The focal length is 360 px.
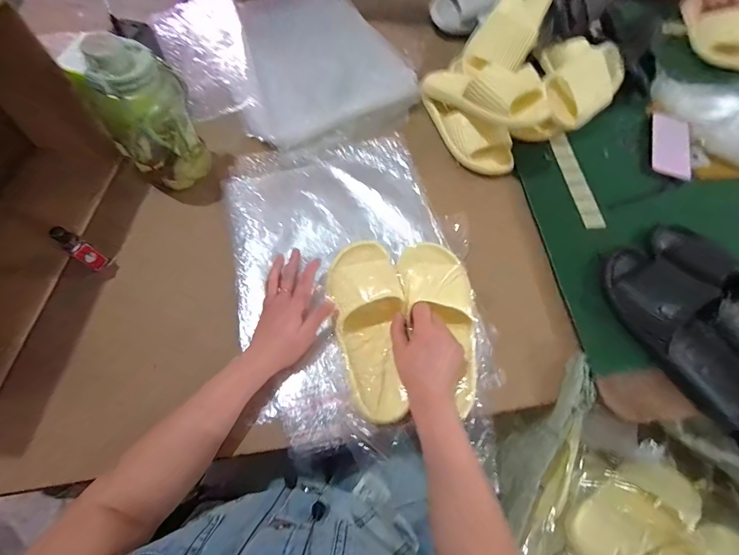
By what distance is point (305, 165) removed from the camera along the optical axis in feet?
2.006

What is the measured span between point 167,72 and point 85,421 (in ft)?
1.586

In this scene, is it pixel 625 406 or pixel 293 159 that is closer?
pixel 625 406

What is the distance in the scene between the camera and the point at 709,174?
2.261 feet

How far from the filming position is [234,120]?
23.62 inches

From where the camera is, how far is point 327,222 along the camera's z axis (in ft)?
1.897

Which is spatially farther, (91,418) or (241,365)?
(91,418)

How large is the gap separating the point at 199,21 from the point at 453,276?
68.0 cm

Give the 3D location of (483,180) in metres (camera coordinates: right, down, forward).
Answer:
(0.211, -0.179, 0.659)

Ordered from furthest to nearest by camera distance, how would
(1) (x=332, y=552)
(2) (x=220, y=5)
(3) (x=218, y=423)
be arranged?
(2) (x=220, y=5) → (3) (x=218, y=423) → (1) (x=332, y=552)

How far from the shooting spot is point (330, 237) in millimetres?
570

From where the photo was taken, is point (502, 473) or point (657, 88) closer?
point (502, 473)

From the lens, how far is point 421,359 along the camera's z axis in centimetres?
43.5

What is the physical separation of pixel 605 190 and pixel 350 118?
0.481 meters

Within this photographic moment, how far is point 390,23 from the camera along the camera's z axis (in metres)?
0.785

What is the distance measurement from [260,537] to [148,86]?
0.500 meters

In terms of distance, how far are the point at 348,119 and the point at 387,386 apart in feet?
1.562

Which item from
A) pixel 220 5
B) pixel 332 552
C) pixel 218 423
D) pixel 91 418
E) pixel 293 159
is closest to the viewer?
pixel 332 552

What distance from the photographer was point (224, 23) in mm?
673

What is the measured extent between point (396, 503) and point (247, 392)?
0.281 meters

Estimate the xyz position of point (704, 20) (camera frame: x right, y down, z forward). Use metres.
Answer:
(0.785, -0.602, 0.836)

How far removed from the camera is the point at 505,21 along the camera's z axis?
665 mm

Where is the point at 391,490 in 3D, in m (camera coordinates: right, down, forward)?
(0.033, 0.318, 0.532)
